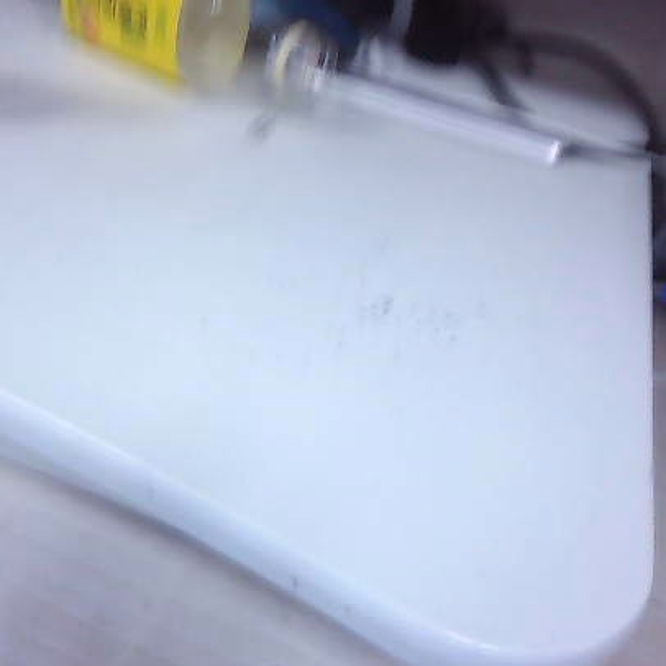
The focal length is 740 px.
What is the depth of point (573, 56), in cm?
52.1
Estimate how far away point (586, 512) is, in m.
0.211
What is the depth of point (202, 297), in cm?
25.8
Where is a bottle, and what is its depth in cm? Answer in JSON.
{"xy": [187, 40], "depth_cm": 37.6}
